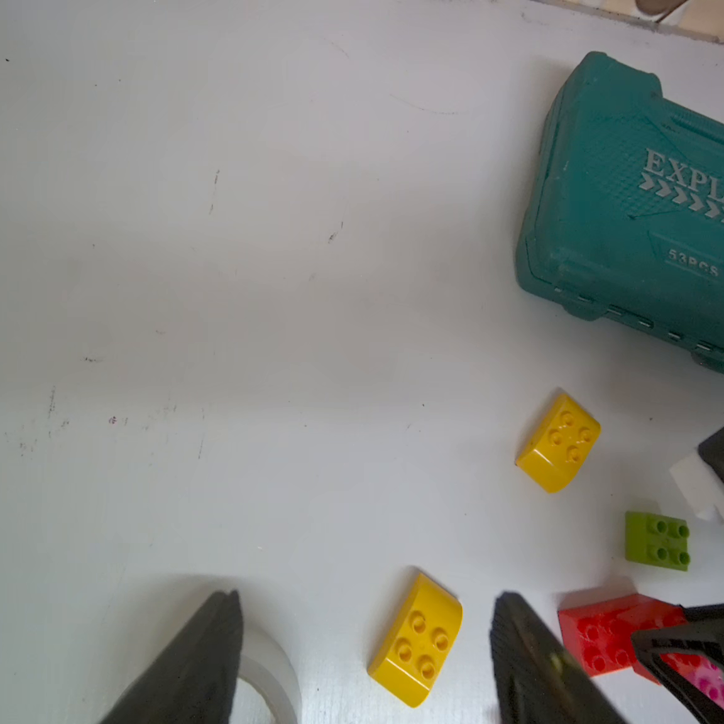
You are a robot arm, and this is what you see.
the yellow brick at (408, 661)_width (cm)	3.5
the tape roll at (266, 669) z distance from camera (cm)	21.1
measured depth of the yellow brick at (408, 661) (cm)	24.1
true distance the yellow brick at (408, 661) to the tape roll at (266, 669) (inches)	3.2
